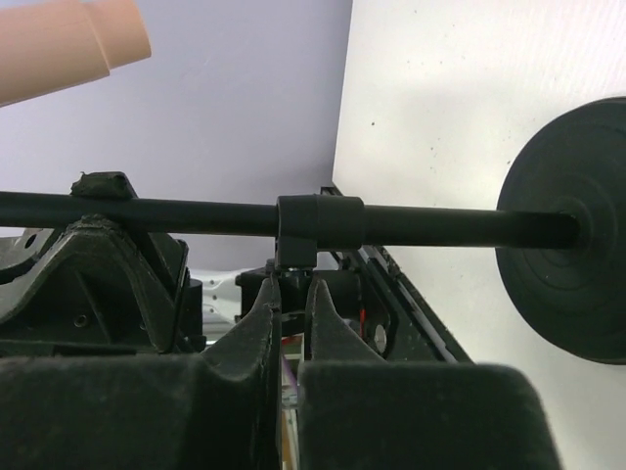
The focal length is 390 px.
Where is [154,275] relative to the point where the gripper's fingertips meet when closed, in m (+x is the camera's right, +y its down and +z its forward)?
(-0.061, -0.004, 0.010)

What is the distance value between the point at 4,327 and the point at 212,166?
527 mm

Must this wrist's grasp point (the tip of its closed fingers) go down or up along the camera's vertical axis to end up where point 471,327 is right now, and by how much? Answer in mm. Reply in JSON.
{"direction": "down", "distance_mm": 44}

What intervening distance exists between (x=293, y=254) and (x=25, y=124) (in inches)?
26.49

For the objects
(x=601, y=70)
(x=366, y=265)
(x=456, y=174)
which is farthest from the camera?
(x=366, y=265)

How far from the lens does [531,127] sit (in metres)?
0.215

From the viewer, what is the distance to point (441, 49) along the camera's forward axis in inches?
12.27

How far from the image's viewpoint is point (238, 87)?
0.626 m

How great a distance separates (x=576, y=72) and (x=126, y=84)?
0.612 meters

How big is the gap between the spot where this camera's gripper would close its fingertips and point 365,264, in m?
0.343

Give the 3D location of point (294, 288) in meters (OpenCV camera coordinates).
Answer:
(-0.007, 0.018, 0.135)

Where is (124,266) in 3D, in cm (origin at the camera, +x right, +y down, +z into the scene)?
(-7.2, 1.1, 14.3)

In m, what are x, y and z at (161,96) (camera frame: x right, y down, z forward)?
(-0.247, -0.226, 0.612)

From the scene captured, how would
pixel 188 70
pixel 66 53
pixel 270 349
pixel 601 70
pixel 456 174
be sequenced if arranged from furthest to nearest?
pixel 188 70, pixel 456 174, pixel 601 70, pixel 66 53, pixel 270 349

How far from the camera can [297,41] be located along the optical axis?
61.2 centimetres

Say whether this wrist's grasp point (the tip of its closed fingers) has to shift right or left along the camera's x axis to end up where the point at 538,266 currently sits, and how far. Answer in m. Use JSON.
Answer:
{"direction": "right", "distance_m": 0.113}

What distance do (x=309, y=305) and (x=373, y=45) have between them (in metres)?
0.442

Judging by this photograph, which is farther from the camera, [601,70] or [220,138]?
[220,138]

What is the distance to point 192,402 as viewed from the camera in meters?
0.033

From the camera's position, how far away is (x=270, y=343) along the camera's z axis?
86 mm

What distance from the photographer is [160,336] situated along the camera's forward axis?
0.172 metres

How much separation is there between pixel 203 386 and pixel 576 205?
17.4 centimetres

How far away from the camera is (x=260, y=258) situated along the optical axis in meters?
0.770

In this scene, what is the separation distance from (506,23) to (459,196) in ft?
0.374

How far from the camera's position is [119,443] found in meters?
0.029

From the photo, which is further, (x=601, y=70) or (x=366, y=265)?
(x=366, y=265)

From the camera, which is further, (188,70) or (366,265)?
(188,70)
